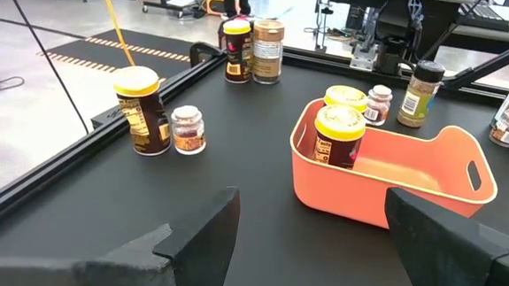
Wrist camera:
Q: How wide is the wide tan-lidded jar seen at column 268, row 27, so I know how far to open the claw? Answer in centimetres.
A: About 5.7 cm.
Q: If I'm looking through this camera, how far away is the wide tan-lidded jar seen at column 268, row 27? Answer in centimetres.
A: Close to 52.5 cm.
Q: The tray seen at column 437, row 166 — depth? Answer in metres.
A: It's about 0.376 m away.
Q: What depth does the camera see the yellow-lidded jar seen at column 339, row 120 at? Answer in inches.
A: Approximately 11.0 in.
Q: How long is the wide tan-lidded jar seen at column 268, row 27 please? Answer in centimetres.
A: Maybe 11.8 cm.
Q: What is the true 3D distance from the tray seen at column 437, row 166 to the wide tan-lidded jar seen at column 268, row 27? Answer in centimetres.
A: Estimated: 37.0 cm.
